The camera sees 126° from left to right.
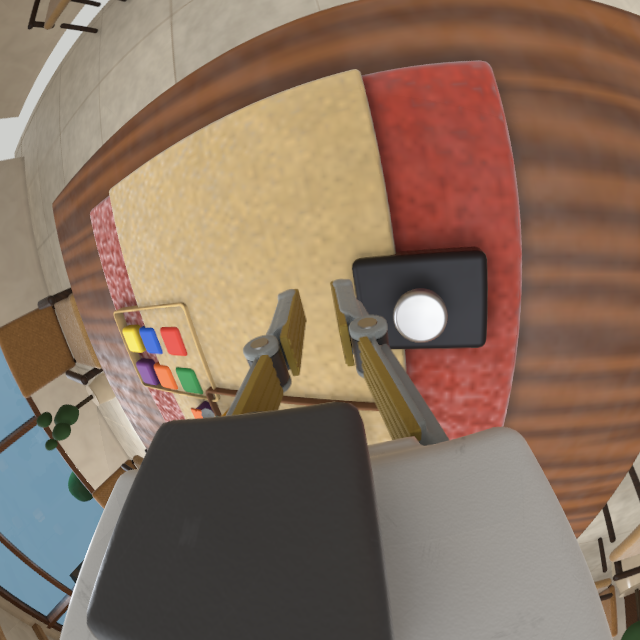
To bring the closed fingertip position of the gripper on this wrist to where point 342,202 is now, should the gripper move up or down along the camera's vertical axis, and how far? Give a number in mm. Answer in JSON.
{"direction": "up", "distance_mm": 99}

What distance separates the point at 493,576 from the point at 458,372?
28.1cm

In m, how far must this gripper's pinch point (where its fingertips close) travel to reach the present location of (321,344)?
0.138

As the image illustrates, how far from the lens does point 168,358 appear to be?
0.428m

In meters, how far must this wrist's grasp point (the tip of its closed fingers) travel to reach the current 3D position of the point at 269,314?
0.154

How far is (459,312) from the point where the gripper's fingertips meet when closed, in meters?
0.134

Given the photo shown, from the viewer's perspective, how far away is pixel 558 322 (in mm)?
238

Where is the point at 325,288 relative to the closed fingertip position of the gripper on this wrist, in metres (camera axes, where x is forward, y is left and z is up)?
(0.107, -0.006, 0.027)

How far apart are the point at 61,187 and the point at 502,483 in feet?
10.152

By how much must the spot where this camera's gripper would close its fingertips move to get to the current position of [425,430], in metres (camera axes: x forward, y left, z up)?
(-0.098, -0.031, -0.035)

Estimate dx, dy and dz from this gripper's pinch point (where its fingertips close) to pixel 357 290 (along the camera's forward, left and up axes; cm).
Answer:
(8.6, -3.5, 2.3)

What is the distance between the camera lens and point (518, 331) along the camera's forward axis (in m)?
0.241

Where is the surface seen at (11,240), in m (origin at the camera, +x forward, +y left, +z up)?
(1.956, 3.641, 0.938)

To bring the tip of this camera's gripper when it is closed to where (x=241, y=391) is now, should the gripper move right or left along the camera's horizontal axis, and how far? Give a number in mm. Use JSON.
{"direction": "left", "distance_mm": 28}

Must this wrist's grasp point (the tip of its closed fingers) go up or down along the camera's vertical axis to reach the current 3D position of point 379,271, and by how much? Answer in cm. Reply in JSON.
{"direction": "up", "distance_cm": 3.8}

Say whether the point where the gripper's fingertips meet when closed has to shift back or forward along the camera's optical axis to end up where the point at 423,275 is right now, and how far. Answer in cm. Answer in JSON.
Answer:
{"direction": "forward", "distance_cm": 5.8}

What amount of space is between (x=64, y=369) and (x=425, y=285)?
2.185 metres

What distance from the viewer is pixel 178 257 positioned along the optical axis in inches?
13.18

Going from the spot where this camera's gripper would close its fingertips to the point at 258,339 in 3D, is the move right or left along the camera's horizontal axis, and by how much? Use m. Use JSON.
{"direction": "left", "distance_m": 0.027}

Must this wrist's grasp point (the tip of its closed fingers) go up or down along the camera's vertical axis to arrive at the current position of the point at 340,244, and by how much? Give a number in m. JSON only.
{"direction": "up", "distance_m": 0.065}
